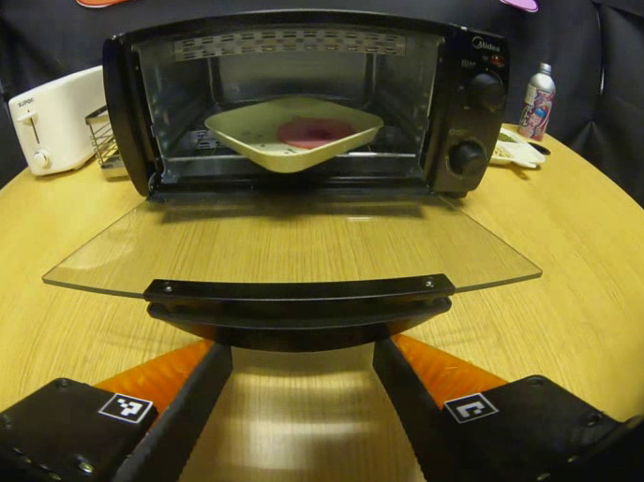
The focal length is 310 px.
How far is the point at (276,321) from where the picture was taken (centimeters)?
10.4 cm
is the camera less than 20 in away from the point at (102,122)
yes
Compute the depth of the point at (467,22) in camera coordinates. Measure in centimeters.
41.8 cm
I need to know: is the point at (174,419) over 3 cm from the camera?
yes
